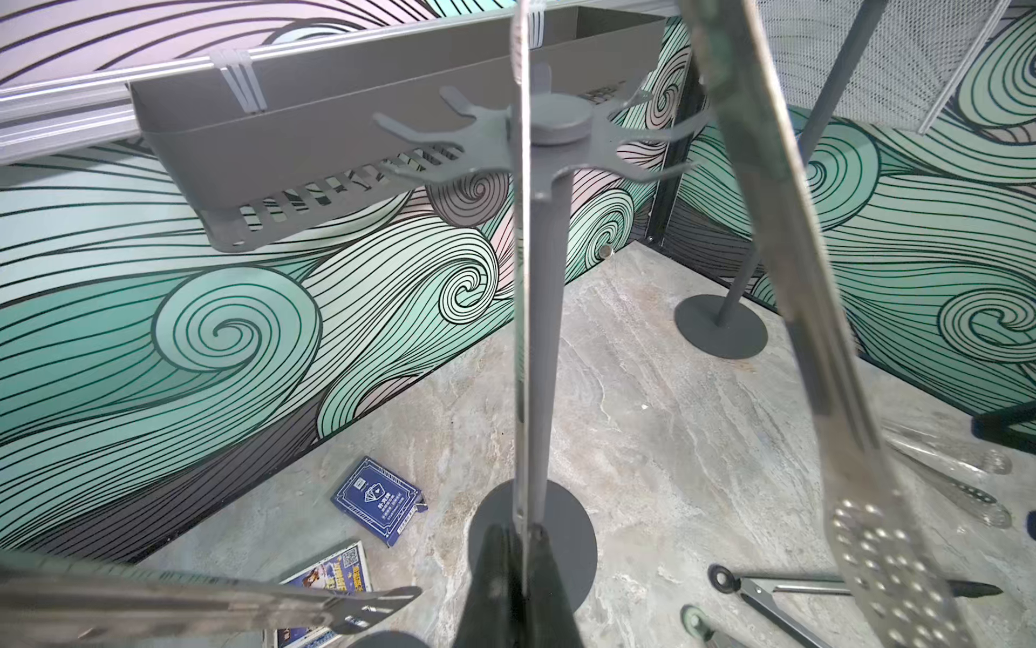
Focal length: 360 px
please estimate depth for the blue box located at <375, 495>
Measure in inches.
16.8
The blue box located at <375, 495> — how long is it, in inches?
3.6
